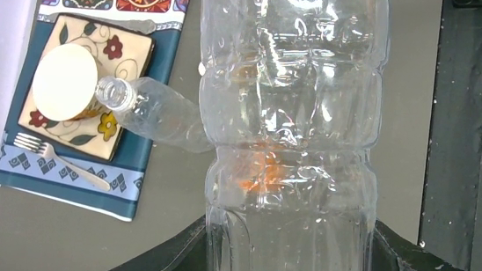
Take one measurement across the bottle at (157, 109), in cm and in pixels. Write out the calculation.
Real size: about 6.1 cm
Opposite edges: (145, 137), (168, 87)
Apparent size = sqrt((168 - 145)^2 + (137 - 87)^2) = 55 px
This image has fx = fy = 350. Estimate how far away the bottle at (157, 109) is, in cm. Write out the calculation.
Distance = focal length * real size / apparent size = 350 * 6.1 / 55 = 38.8 cm
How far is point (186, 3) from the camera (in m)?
0.545
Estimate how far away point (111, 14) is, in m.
0.582
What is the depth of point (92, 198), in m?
0.555
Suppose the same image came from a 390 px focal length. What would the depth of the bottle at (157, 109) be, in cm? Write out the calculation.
Distance = focal length * real size / apparent size = 390 * 6.1 / 55 = 43.3 cm
